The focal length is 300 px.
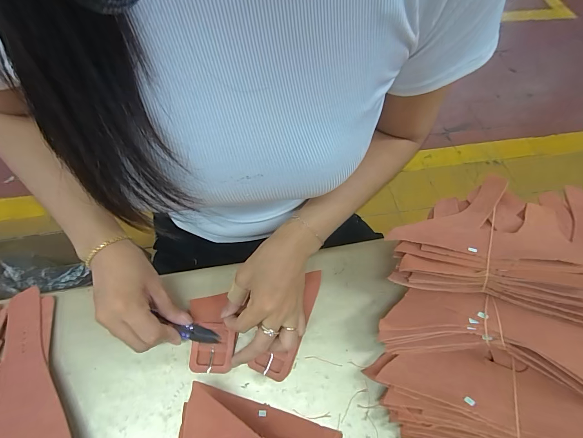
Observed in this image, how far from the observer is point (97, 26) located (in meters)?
0.160

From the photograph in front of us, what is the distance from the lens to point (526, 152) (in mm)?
1465

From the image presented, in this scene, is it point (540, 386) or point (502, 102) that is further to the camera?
point (502, 102)

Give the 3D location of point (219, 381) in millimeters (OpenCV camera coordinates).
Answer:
(-79, 177, 330)

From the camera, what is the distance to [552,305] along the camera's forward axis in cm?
26.3

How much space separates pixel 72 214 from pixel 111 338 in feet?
0.482

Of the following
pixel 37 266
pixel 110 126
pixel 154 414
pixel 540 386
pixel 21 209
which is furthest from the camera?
pixel 21 209

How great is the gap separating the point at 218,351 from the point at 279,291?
10.8 centimetres

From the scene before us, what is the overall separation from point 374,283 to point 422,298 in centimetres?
7.3

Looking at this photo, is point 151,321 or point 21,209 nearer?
point 151,321

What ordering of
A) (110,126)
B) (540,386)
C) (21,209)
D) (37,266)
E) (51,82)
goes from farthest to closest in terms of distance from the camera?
(21,209)
(37,266)
(540,386)
(110,126)
(51,82)

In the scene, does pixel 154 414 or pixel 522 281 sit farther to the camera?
pixel 154 414

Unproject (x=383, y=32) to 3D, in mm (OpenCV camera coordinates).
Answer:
(58, -118, 191)

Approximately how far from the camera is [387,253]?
40.8 cm

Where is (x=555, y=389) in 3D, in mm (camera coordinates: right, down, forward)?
(219, 142, 252)

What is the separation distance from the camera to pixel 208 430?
28.0cm

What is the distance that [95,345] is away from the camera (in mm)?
343

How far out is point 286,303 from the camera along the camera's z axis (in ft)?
1.028

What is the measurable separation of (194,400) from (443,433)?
9.21 inches

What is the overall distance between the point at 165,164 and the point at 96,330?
258 millimetres

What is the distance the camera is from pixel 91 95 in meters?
0.176

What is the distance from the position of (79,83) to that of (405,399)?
361 mm

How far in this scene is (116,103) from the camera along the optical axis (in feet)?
0.605
